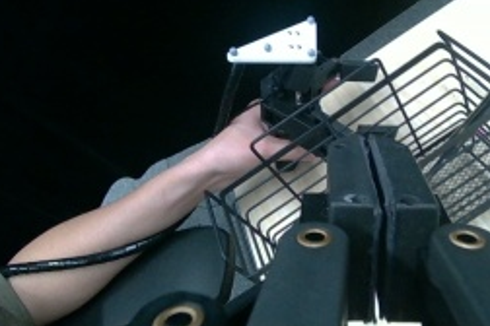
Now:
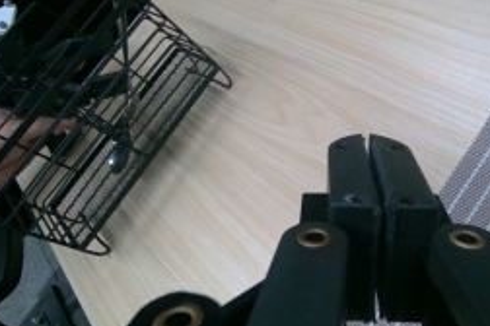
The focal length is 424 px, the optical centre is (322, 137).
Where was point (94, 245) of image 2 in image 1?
hidden
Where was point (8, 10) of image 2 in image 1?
[310, 29]
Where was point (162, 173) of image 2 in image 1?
hidden
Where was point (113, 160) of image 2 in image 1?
hidden
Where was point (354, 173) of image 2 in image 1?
on the gripper
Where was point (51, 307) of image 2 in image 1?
hidden
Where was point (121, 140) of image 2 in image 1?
hidden
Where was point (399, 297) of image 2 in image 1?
on the gripper
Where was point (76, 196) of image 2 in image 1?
hidden
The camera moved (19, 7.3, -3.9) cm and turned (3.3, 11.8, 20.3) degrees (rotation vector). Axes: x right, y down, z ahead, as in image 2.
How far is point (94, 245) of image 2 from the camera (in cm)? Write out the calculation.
In image 1: hidden, so can't triangulate
Depth ≈ 40.4 cm
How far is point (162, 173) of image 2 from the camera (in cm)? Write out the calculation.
In image 1: hidden, so can't triangulate
Depth ≈ 40.7 cm
